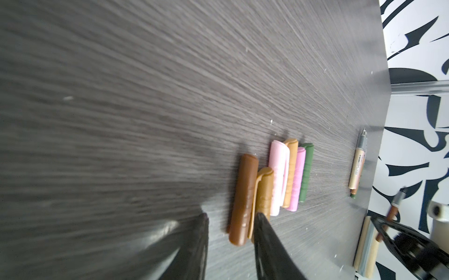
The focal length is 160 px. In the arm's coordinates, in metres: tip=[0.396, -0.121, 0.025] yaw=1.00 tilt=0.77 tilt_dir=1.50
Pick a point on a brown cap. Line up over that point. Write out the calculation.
Brown cap: pixel (242, 194)
Spot straight below the gripper: (216, 213)
Error right in the picture: about 0.015 m
Error up in the picture: about 0.012 m
Picture right, in the arm's axes = (cos(yaw), sin(yaw)) = (cos(1.00), sin(1.00)) = (0.540, 0.841)
Picture up, in the arm's axes = (-sin(yaw), cos(yaw)) = (-0.841, 0.540)
Move = error right * picture right + error up * picture up = 0.015 * (0.540, 0.841) + 0.012 * (-0.841, 0.540) = (-0.002, 0.019) m
Goal = tip + move = (0.396, -0.121) + (-0.002, 0.019) = (0.394, -0.102) m
Length of the move = sqrt((-0.002)^2 + 0.019^2) = 0.019 m
Already lined up (within 0.02 m)? 0.019 < 0.02, so yes
